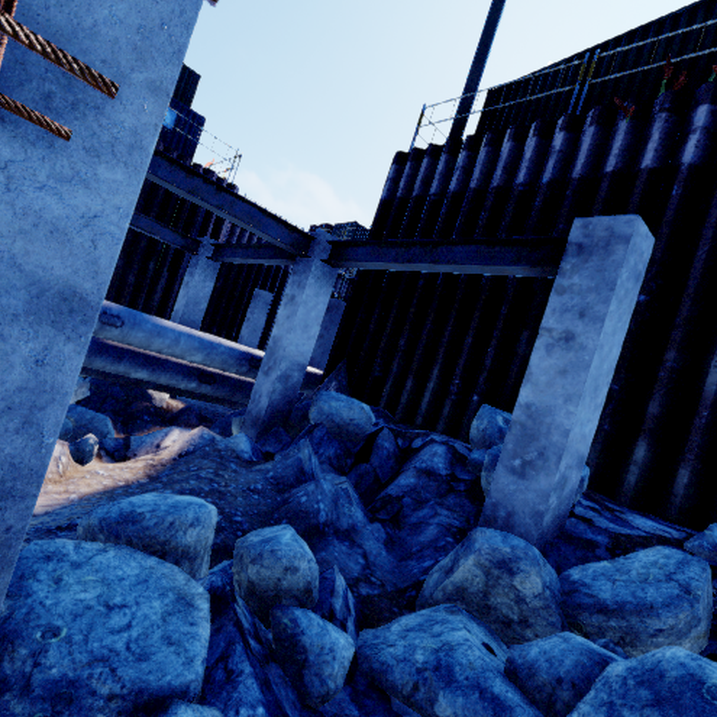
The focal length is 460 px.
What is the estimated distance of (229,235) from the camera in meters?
21.6

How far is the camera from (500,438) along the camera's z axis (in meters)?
6.92

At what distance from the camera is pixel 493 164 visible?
375 inches

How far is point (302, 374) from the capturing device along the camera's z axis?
341 inches

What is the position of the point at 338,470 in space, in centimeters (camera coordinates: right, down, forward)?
(-34, 170, 704)

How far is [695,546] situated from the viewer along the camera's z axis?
4.86m

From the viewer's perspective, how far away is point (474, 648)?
2.90 m

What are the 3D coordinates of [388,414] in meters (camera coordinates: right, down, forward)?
(0.57, 1.14, 9.38)

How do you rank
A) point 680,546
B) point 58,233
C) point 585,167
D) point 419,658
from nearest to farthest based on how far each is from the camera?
point 58,233, point 419,658, point 680,546, point 585,167

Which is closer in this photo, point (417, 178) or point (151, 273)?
point (417, 178)

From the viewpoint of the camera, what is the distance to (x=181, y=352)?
9.05 meters

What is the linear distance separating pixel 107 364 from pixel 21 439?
8.01 m

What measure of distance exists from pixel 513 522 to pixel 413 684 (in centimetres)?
239

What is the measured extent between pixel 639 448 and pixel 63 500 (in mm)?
7125

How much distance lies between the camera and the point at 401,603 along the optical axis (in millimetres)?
4127

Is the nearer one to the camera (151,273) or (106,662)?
(106,662)

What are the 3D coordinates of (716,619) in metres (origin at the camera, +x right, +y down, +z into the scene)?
(2.85, 2.10, 4.00)

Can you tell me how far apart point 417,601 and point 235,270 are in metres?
20.1

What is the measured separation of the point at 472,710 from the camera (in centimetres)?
260

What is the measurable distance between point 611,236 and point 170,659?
520cm

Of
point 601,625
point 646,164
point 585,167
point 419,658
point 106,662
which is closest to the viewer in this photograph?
point 106,662

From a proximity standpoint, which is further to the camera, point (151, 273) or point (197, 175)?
point (151, 273)

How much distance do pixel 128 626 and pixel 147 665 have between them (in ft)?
0.76
